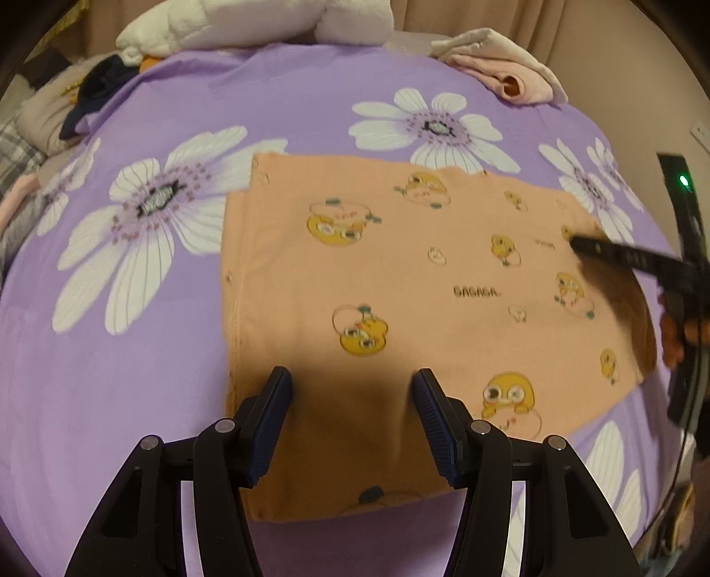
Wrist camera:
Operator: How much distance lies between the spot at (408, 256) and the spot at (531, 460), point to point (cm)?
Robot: Straight line: 12.4 cm.
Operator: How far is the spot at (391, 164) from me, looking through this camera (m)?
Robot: The camera is 0.208 m from the spot at (391, 164).
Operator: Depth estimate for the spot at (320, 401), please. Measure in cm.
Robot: Around 11.2 cm.
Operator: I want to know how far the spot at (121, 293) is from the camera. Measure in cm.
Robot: Maybe 13.9 cm.
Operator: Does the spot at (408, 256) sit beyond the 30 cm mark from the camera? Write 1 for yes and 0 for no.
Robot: 0
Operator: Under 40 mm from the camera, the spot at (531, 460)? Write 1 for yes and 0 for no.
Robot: 0
